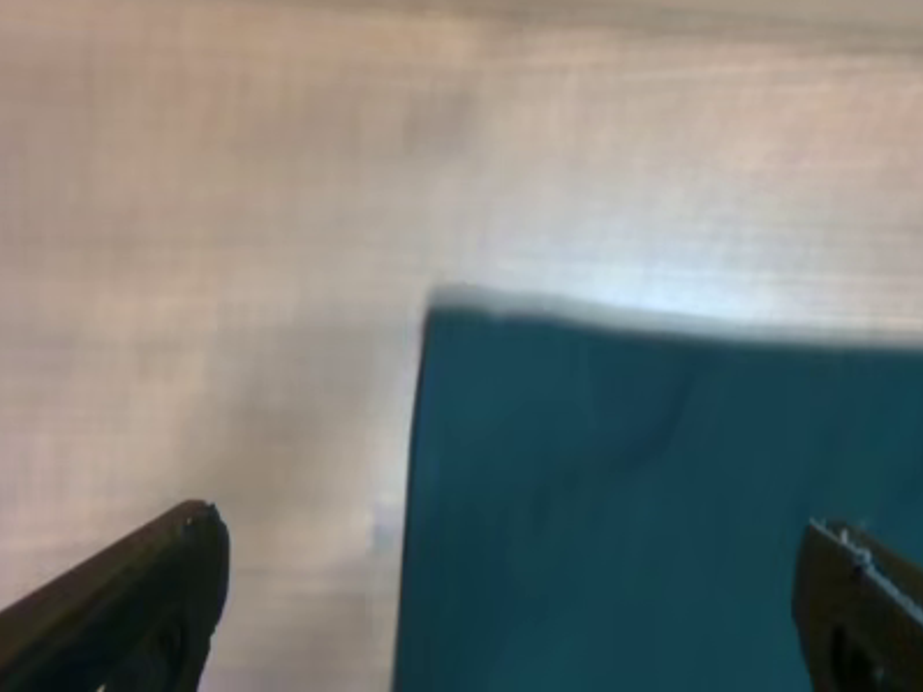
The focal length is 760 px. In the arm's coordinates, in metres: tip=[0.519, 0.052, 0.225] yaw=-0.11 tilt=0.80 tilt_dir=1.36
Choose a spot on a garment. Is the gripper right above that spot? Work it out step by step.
Garment: pixel (634, 459)
Spot straight below the gripper: (455, 539)
Gap right in the image ≈ 0.078 m
Gap up in the image ≈ 0.034 m
Image right, in the arm's axes = (cos(yaw), sin(yaw)) = (cos(-0.11), sin(-0.11)) = (0.994, -0.110)
Image up, in the arm's axes = (-sin(yaw), cos(yaw)) = (0.110, 0.994)
Move = gap right × image right + gap up × image up = 0.078 × (0.994, -0.110) + 0.034 × (0.110, 0.994) = (0.081, 0.025) m
New position = tip + move = (0.519, 0.052) + (0.081, 0.025) = (0.600, 0.077) m
Length of the move = √(0.081² + 0.025²) = 0.085 m
Lined up (within 0.02 m)? 0.085 ≥ 0.02, so no
